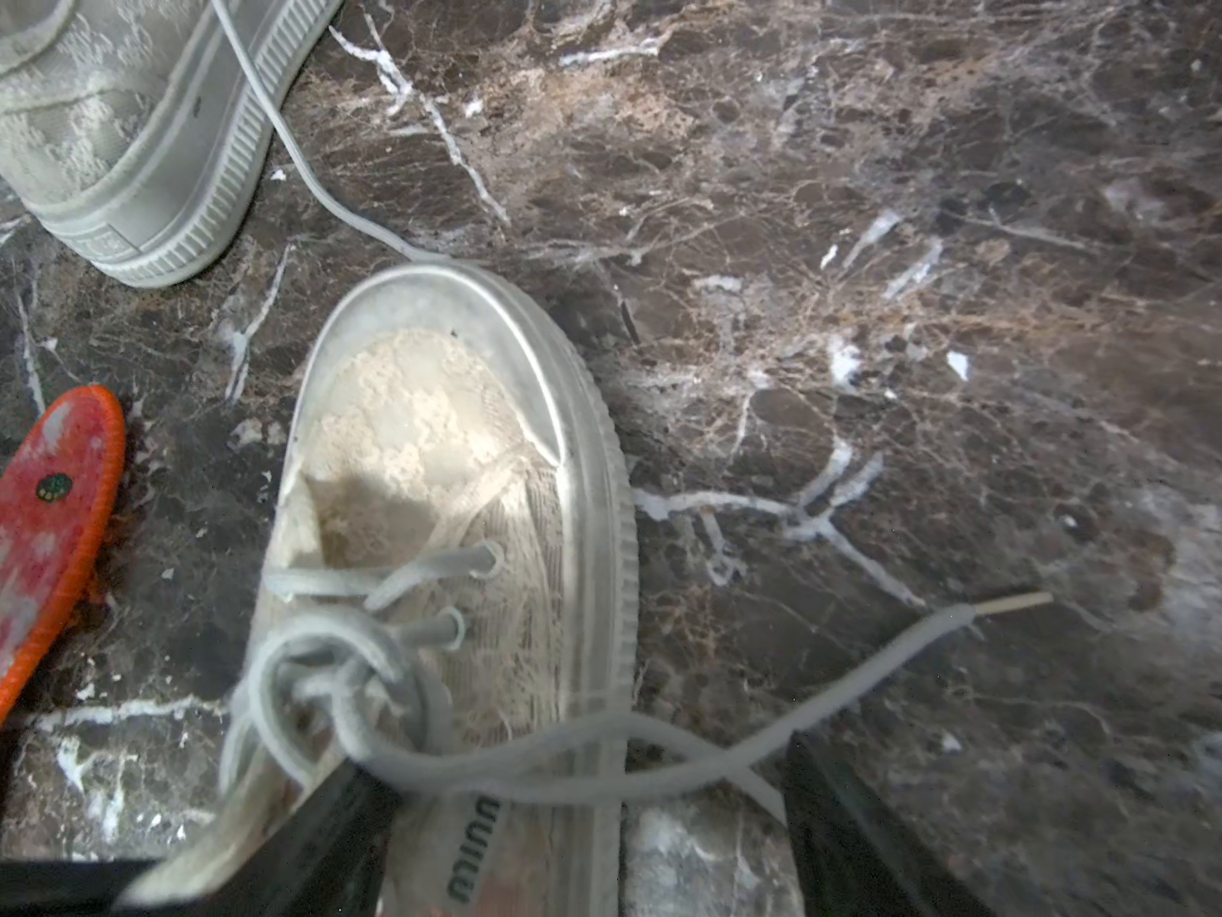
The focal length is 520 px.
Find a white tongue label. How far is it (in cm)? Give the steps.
Pixel: (463, 870)
Edges: (423, 835), (492, 864)
Size in pixels = √((492 − 423)² + (864 − 835)²) = 75 px
Real size ≈ 1.5 cm
Distance from the camera = focal length × real size / size in pixels = 520 × 1.5 / 75 = 10.4 cm
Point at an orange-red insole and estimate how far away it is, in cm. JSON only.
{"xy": [25, 568], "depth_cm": 20.4}
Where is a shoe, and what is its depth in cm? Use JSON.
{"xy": [101, 100], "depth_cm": 19.1}
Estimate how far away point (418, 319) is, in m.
0.14
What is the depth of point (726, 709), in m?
0.14
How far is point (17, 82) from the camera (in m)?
0.18
